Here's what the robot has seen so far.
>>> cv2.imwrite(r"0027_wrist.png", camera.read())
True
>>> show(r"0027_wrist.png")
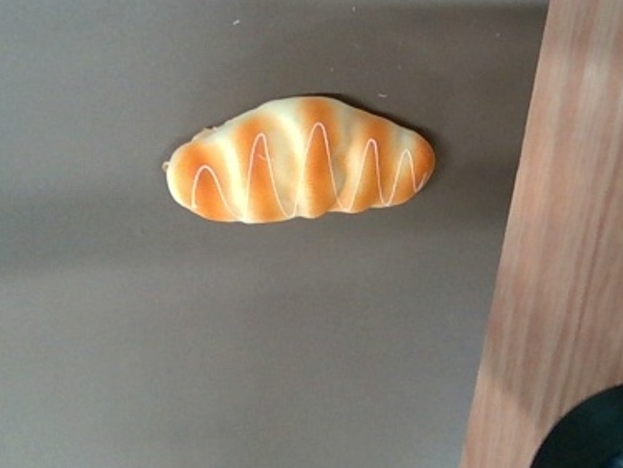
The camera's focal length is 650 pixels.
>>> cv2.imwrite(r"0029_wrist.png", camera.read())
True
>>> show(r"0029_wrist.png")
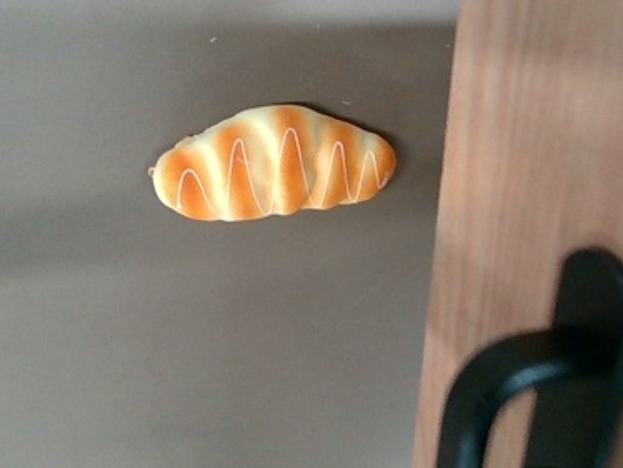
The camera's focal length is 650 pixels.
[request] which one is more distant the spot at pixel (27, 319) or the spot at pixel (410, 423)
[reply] spot at pixel (410, 423)
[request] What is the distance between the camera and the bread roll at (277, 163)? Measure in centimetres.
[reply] 35.0
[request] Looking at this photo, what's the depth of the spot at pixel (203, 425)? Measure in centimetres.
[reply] 45.3
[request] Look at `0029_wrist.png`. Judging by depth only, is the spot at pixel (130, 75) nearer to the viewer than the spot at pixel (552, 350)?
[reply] no
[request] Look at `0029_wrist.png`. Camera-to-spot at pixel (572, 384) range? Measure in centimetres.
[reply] 15.0
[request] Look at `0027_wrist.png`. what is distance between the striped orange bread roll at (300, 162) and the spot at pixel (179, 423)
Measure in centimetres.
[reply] 20.0
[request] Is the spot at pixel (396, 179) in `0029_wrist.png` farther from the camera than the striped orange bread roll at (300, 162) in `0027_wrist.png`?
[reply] yes
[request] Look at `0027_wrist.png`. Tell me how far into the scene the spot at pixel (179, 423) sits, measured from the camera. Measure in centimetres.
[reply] 41.5
